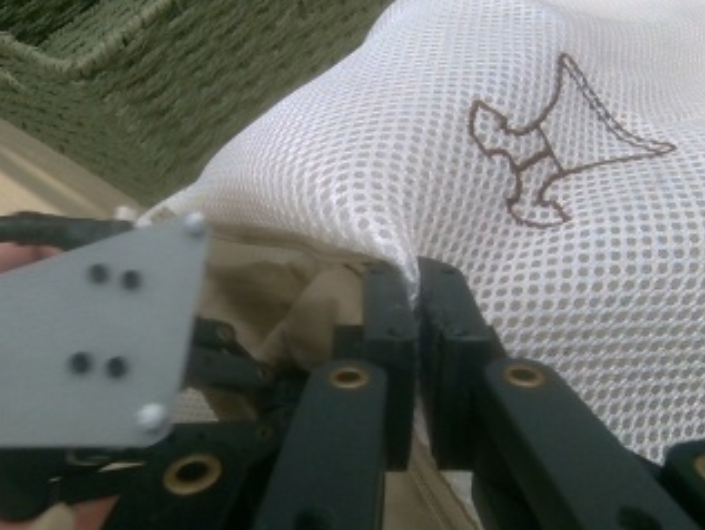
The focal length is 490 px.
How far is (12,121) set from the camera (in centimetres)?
36.5

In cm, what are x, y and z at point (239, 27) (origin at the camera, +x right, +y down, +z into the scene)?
(-6.2, -13.1, 26.6)

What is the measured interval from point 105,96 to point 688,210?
24.2 cm

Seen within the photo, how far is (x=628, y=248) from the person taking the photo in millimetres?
138

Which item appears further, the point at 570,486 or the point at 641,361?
the point at 641,361

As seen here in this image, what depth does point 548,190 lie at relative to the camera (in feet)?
0.520

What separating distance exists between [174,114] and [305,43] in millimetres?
103

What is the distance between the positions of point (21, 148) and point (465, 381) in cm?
40.2

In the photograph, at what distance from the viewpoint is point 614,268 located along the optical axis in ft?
0.407

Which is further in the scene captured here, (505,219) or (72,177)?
(72,177)

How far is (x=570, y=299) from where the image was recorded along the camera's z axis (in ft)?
0.406

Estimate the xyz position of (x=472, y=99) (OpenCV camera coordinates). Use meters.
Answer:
(0.040, -0.055, 0.159)

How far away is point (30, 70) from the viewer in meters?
0.237

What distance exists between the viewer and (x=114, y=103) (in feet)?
0.763

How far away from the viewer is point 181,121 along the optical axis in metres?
0.266

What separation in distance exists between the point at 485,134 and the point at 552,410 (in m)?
0.113

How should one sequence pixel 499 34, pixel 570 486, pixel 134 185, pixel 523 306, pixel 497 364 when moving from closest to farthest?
pixel 570 486 < pixel 497 364 < pixel 523 306 < pixel 499 34 < pixel 134 185
